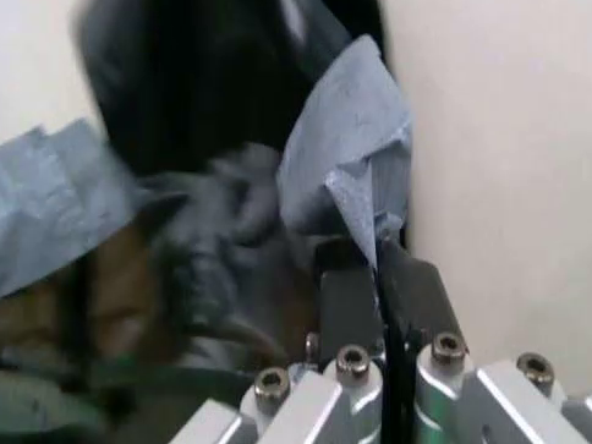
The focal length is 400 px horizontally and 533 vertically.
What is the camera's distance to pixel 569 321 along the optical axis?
44.0 centimetres

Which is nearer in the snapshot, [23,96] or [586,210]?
[586,210]

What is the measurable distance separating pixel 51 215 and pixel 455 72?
348 millimetres

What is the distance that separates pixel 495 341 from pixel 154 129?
431mm

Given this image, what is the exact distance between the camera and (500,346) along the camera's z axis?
0.474m

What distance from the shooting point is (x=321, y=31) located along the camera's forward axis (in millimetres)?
359

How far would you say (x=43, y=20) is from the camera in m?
0.488

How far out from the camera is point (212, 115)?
42.2cm

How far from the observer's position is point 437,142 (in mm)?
413

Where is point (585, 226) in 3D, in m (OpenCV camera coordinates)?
(0.309, 0.003, 0.400)

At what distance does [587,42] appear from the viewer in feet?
1.143

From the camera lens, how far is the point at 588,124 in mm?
369

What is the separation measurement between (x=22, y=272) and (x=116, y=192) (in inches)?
2.23

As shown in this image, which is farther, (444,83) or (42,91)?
(42,91)

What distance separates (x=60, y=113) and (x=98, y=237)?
35.5cm

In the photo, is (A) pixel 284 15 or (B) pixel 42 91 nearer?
(A) pixel 284 15

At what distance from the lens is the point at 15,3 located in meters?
0.490

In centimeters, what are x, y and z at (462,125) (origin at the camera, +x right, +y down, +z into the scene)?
(17.2, -7.4, 40.1)

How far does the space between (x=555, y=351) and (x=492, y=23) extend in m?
0.305

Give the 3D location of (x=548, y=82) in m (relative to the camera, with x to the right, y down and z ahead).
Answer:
(0.242, -0.101, 0.368)
